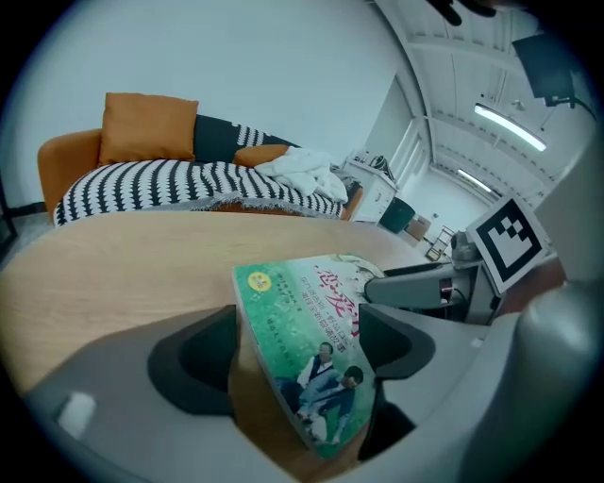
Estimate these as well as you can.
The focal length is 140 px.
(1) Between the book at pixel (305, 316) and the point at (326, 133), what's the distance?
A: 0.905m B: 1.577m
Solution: B: 1.577m
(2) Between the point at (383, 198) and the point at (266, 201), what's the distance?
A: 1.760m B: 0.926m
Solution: A: 1.760m
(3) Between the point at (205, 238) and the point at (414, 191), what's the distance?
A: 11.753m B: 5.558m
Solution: B: 5.558m
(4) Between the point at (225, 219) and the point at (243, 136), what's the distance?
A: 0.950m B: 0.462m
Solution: A: 0.950m
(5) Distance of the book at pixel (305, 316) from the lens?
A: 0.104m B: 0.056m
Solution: A: 0.104m
